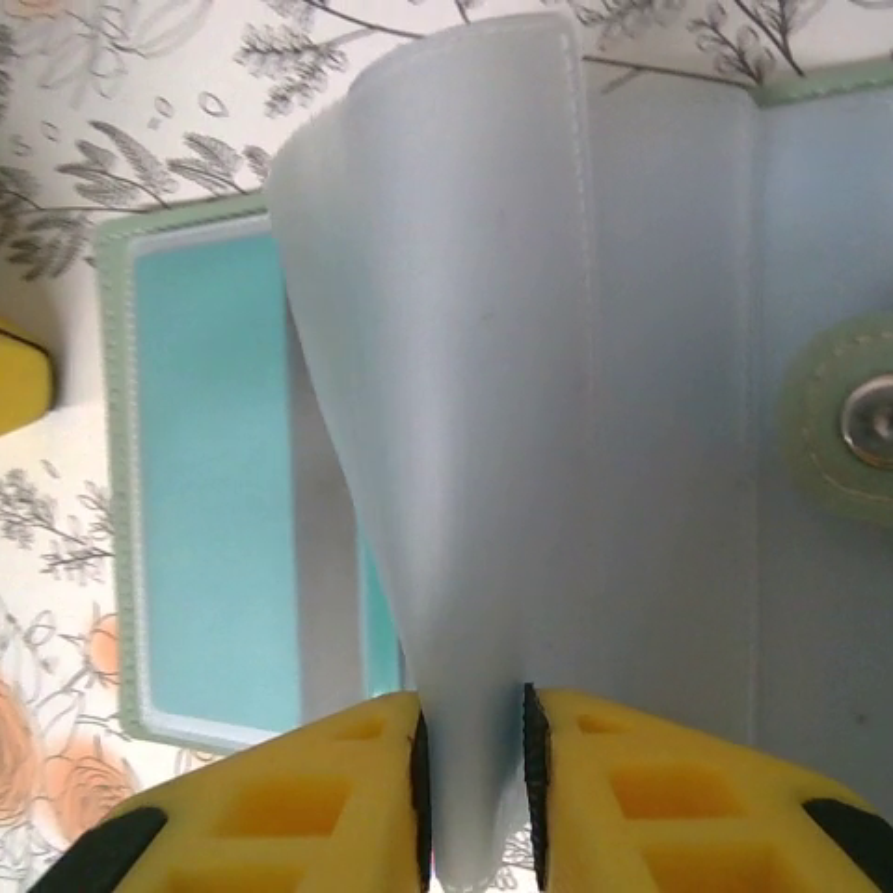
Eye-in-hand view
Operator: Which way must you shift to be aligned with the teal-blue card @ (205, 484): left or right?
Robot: left
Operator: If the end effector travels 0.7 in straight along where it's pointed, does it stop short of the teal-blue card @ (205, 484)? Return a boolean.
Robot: True
